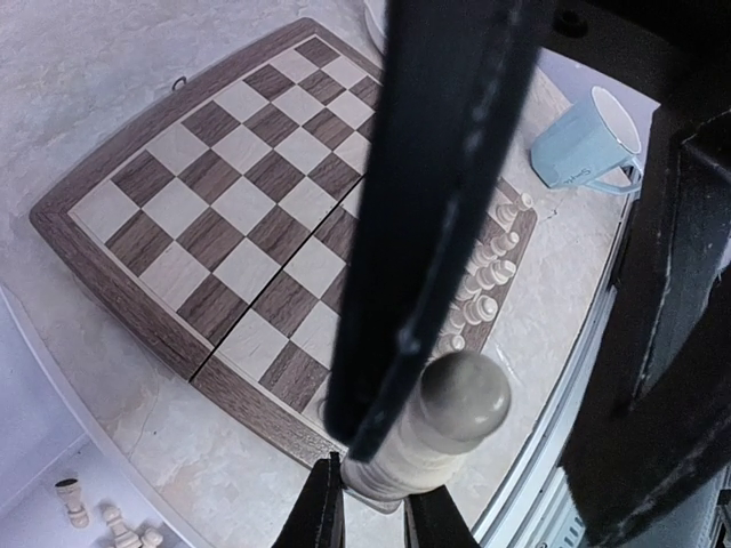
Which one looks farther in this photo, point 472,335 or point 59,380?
point 472,335

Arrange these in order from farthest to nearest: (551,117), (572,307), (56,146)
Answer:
(551,117) > (572,307) > (56,146)

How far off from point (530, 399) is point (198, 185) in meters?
0.305

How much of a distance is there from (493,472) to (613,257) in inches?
12.57

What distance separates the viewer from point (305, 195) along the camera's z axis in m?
0.257

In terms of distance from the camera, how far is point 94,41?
0.814ft

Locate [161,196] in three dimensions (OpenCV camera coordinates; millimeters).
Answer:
(-123, -47, 218)

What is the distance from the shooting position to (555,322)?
14.03 inches

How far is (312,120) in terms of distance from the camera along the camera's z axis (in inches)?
11.00

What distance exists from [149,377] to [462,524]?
0.205 m

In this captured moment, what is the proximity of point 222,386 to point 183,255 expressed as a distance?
0.252 feet

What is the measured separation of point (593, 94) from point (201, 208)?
361 millimetres

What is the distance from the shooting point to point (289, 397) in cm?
21.4

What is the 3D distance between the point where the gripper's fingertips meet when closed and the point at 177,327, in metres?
0.150

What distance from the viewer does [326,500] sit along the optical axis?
0.243ft

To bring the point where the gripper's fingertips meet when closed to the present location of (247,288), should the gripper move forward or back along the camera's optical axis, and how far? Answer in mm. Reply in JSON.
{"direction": "forward", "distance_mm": 129}

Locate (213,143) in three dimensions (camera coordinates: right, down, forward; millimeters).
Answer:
(-101, -86, 242)

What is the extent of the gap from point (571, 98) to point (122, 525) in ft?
2.460

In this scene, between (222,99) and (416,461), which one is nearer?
(416,461)

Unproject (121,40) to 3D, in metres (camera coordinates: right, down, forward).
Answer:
(-0.210, -0.200, 0.260)

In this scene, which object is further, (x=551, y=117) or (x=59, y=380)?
(x=551, y=117)

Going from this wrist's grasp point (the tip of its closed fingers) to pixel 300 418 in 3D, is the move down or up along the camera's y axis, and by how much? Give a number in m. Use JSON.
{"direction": "down", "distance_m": 0.029}

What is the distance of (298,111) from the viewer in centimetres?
27.7

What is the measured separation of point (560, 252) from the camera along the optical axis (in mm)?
391

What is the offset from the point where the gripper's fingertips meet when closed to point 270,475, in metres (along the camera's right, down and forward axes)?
(-0.060, 0.070, 0.124)

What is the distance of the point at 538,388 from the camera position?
1.063ft

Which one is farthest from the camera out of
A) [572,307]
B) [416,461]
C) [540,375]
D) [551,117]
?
[551,117]
